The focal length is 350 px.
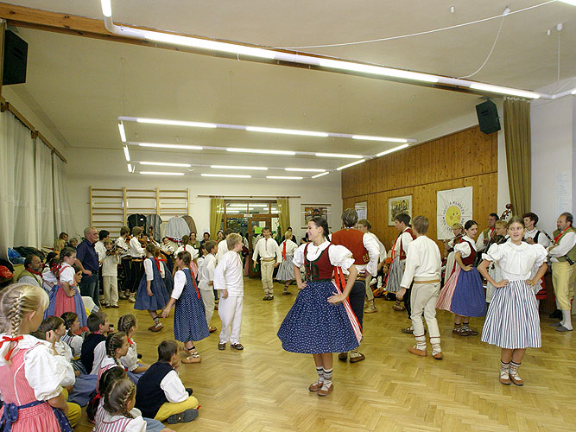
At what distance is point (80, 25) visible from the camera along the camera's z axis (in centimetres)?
409

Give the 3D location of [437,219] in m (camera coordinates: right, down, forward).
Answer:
(3.70, 0.10, 8.64)

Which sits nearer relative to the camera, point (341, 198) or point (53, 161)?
point (53, 161)

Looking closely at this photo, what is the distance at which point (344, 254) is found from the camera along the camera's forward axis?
3097 millimetres

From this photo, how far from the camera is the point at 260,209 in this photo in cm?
1287

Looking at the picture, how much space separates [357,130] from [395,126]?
0.98 m

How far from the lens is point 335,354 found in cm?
433

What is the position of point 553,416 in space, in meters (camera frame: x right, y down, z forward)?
(2.12, 1.60, 2.78)

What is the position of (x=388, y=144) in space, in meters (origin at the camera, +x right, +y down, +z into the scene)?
(3.19, -2.26, 11.13)

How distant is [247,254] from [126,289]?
4286 millimetres

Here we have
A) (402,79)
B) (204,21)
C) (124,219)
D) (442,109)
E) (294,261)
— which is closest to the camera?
(294,261)

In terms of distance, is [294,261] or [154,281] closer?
[294,261]

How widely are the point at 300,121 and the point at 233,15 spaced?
4448 mm

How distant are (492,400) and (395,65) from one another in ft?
15.6

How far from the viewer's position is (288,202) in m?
13.0

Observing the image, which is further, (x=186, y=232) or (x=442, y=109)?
(x=186, y=232)

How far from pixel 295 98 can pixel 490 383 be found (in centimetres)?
559

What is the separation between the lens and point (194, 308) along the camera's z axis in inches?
169

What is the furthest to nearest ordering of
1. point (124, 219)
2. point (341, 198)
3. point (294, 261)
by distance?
point (341, 198), point (124, 219), point (294, 261)

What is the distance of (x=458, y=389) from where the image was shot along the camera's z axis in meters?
3.27

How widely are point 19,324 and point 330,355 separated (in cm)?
239

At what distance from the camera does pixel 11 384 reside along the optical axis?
1.67m

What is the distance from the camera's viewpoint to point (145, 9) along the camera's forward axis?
406cm
